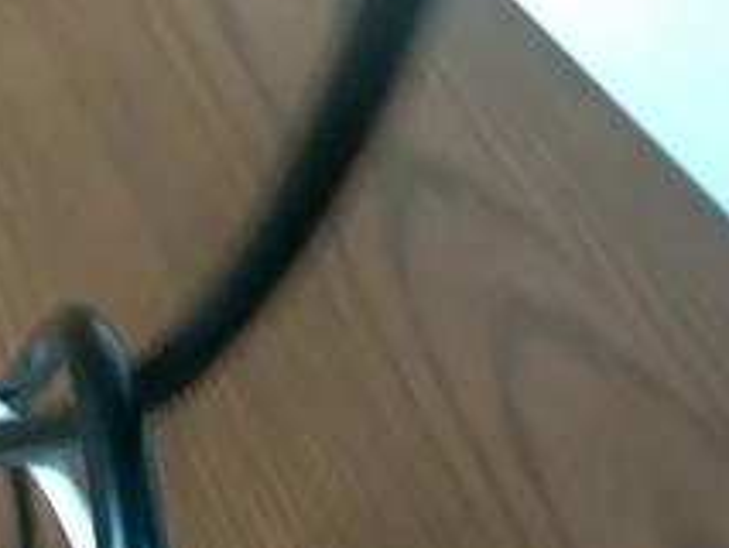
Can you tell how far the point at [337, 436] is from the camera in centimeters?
Roughly 41.8 centimeters
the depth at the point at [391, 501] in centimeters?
Roughly 40.4 centimeters
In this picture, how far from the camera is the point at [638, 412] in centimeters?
Roughly 43.3 centimeters
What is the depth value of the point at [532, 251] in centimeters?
Roughly 47.6 centimeters
